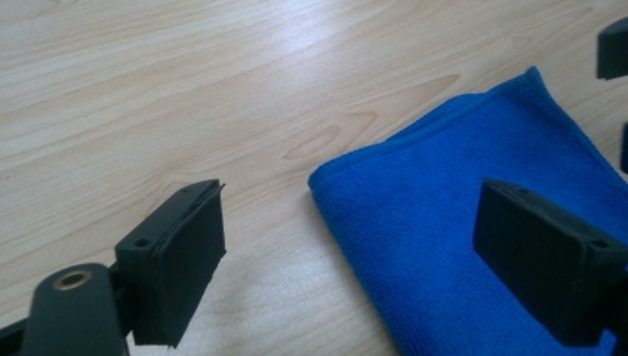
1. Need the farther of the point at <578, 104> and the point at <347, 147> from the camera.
point at <578, 104>
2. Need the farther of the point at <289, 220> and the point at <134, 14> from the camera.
point at <134, 14>
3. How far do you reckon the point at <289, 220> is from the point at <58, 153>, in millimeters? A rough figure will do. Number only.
115
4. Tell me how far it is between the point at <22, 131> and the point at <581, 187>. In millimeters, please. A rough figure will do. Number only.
282
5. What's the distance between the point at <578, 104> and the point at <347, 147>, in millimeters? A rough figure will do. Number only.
165
